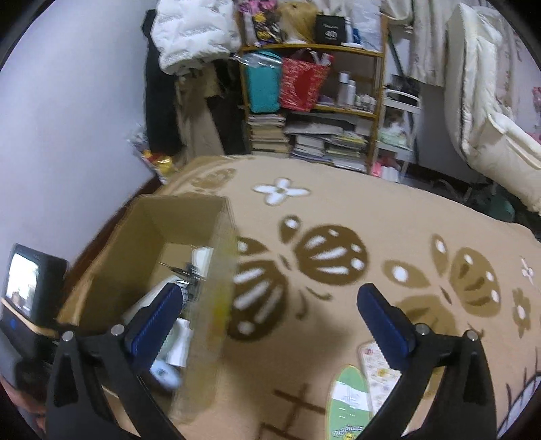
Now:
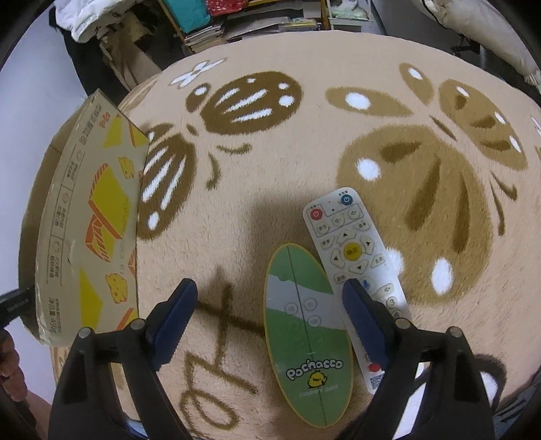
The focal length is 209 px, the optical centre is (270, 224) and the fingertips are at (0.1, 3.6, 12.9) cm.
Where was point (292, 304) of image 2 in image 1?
[345, 396]
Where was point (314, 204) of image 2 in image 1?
[367, 345]
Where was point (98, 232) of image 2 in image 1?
[213, 333]
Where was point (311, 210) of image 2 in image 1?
[365, 348]
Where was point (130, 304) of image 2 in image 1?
[216, 385]
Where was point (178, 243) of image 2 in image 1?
[269, 352]
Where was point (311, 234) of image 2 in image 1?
[362, 361]
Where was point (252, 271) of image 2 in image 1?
[324, 377]
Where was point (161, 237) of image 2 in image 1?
[254, 344]
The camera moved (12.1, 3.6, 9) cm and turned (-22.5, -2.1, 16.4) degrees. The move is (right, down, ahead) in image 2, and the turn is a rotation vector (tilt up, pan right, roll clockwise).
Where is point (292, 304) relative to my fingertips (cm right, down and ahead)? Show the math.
Match in image 1: (345, 396)
Lens distortion: too large to triangulate
Estimated depth ≈ 13.1 cm
Right of the camera ≈ 1.4 cm
Down from the camera ≈ 5.3 cm
From the fingertips = (right, down, depth) − fingertips = (1.4, 5.3, 13.1) − (0.1, 3.6, 12.9) = (1.3, 1.7, 0.2) cm
Would the fingertips close on that exact spot? maybe
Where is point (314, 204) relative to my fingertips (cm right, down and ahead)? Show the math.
Match in image 1: (367, 345)
Lens distortion: too large to triangulate
Estimated depth ≈ 14.2 cm
Right of the camera = (x − centre x) × depth ÷ focal length = (314 − 270) × 14.2 ÷ 209 = 3.0 cm
Down from the camera = (y − centre y) × depth ÷ focal length = (204 − 224) × 14.2 ÷ 209 = -1.4 cm
From the fingertips = (right, down, depth) − fingertips = (3.0, -1.4, 14.2) − (0.1, 3.6, 12.9) = (2.9, -5.0, 1.3) cm
Would the fingertips close on that exact spot? no
